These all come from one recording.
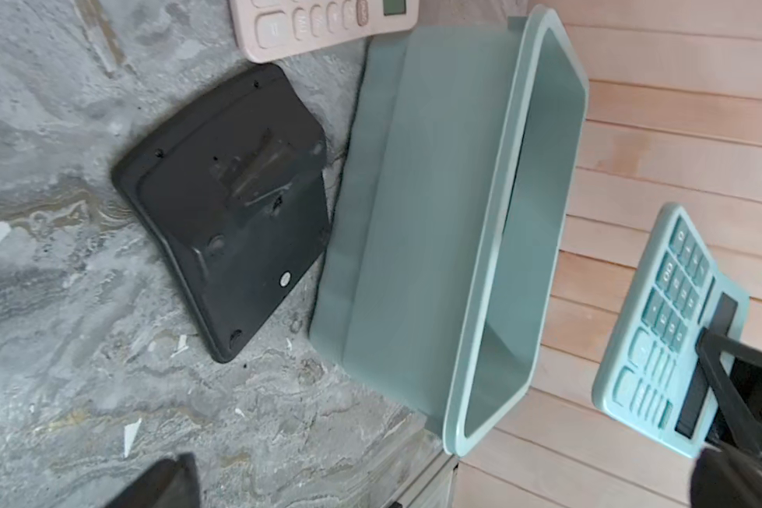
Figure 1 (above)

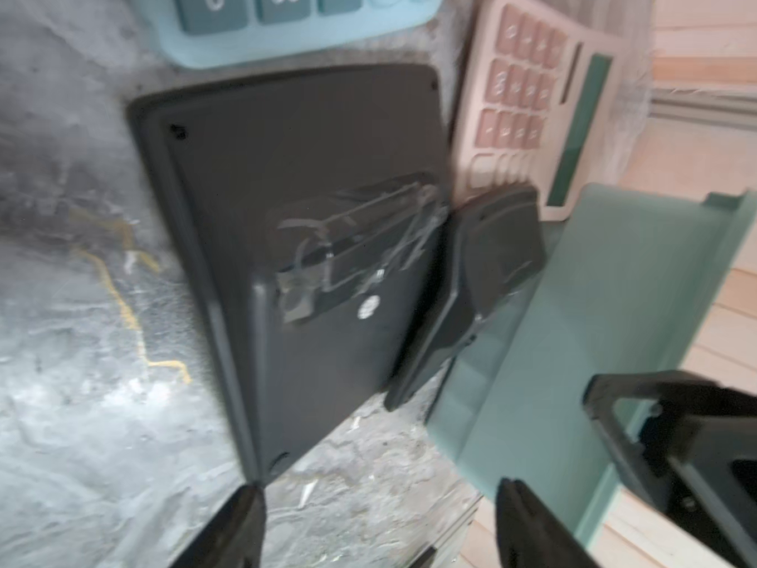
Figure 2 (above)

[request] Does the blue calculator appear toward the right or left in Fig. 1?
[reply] right
